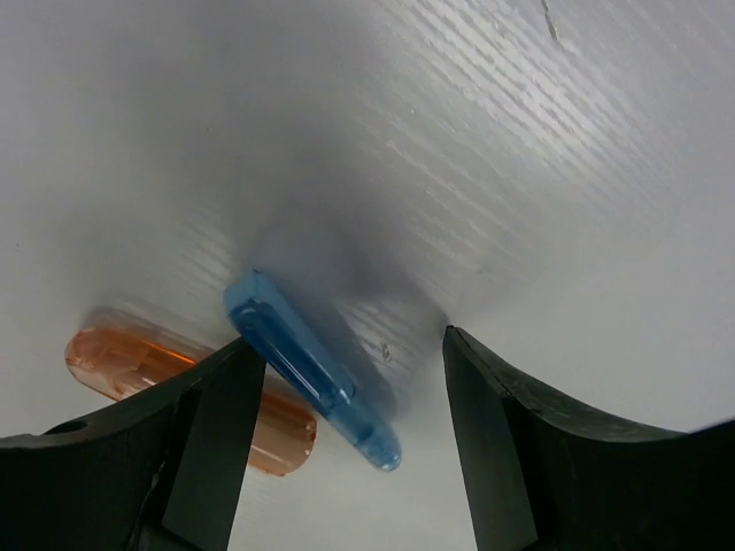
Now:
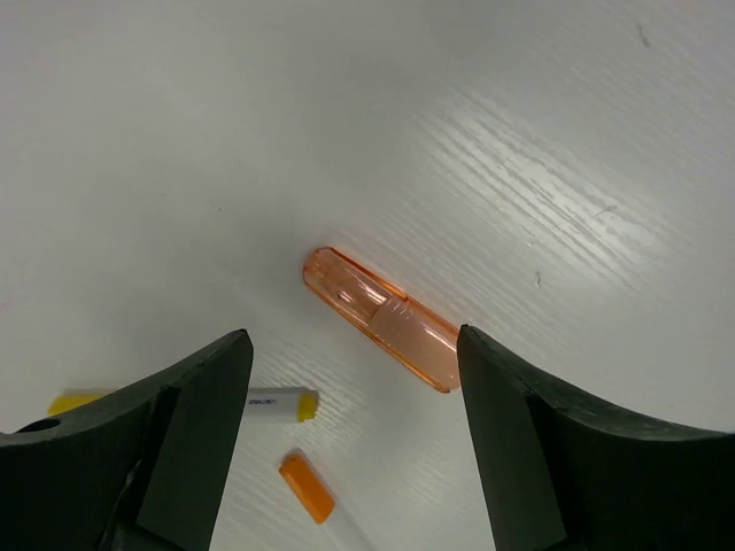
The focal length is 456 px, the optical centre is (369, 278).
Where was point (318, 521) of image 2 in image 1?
out of view
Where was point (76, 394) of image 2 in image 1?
out of view
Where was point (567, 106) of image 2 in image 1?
[435, 131]
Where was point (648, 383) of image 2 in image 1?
hidden
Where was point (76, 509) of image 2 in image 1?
on the gripper
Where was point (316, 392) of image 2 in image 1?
hidden
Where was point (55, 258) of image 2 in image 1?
out of view
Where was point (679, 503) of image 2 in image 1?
on the gripper
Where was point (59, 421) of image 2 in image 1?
on the gripper
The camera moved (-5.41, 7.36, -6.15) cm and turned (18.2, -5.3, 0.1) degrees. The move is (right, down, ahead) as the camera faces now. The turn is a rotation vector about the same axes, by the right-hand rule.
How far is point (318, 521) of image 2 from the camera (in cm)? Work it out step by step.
In image 1: out of view, so can't triangulate
Depth: about 21.4 cm
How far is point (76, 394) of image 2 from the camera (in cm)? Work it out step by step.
In image 1: out of view, so can't triangulate
Depth: about 21.6 cm
